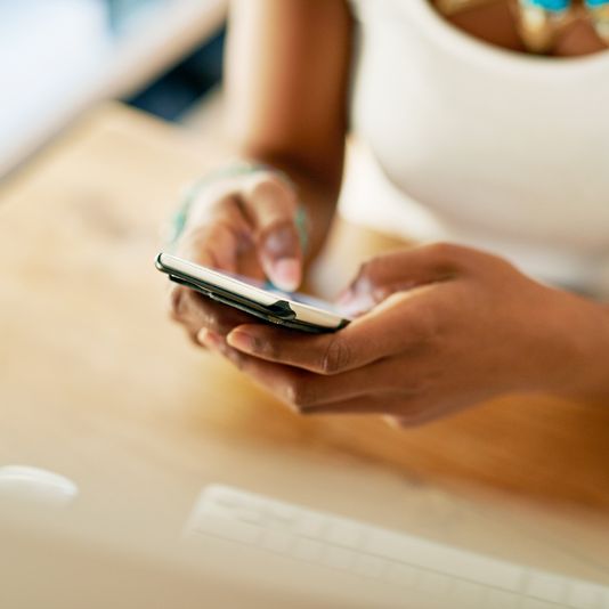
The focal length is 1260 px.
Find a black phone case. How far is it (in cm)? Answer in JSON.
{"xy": [248, 306], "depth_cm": 75.1}
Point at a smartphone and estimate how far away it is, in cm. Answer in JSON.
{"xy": [254, 295], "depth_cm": 73.5}
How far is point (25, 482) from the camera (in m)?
0.56
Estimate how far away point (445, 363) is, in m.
0.90
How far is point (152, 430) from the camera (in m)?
0.96
